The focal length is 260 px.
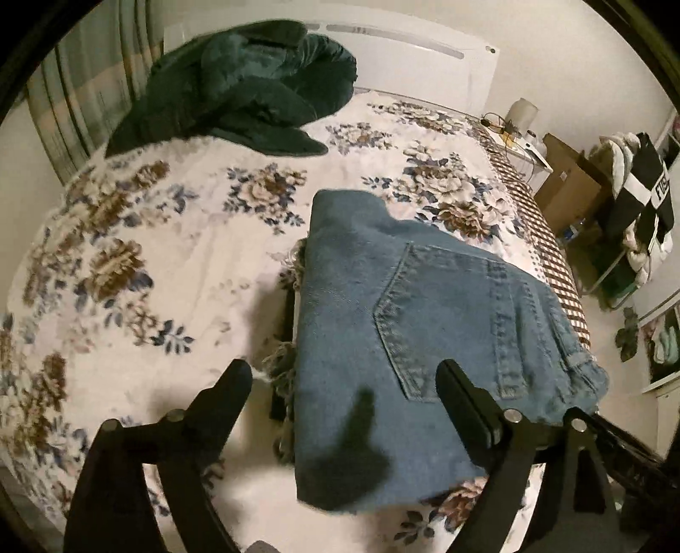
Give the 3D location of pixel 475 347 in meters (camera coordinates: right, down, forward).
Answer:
(0.110, 0.051, 0.194)

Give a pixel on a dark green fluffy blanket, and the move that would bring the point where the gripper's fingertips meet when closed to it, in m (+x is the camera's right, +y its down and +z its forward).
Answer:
(247, 85), offset (-0.259, -0.576, 0.378)

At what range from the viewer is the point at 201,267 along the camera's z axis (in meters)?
0.39

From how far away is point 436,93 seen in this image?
98.6 centimetres

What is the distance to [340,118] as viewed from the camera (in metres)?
0.72

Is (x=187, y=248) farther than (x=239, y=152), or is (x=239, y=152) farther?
(x=239, y=152)

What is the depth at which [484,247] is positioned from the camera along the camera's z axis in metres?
0.51

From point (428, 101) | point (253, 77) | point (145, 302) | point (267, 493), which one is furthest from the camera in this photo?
point (428, 101)

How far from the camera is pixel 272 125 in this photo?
0.59m

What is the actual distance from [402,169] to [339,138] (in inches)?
7.96

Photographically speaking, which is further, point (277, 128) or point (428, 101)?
point (428, 101)

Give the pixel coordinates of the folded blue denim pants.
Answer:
[420,336]

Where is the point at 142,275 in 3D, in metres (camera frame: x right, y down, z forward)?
(-0.364, -0.021, 0.367)

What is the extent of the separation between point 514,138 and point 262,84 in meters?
1.25

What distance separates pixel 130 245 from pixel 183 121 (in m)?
0.44

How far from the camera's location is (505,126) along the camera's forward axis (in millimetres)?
995

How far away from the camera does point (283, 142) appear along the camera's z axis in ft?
1.90

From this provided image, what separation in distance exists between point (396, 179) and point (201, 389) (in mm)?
579

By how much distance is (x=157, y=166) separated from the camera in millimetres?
521
